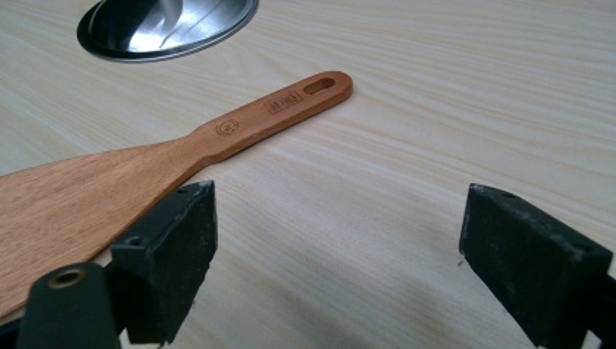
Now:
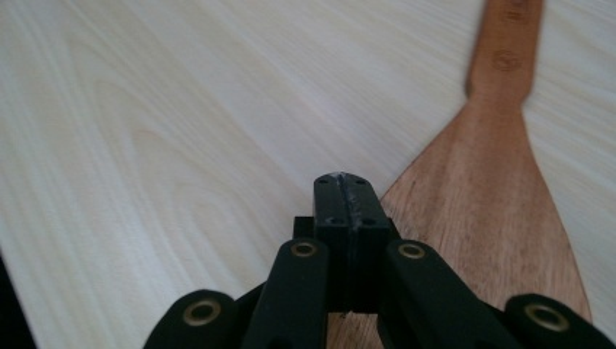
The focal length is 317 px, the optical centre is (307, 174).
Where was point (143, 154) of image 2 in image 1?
out of view
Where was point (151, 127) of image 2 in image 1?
out of view
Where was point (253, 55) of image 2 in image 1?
[37, 128]
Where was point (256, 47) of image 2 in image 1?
[41, 121]
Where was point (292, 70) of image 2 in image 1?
[69, 132]
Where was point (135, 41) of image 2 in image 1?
out of view
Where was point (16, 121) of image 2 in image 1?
out of view
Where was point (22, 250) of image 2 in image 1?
out of view
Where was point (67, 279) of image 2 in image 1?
out of view
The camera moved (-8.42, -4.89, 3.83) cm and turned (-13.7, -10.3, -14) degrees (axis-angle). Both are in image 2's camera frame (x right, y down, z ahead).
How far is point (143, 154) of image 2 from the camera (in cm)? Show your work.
Same point in image 1: out of view, so can't triangulate
Estimated depth ≈ 14.2 cm
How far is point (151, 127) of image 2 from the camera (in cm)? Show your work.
Same point in image 1: out of view, so can't triangulate
Estimated depth ≈ 14.8 cm
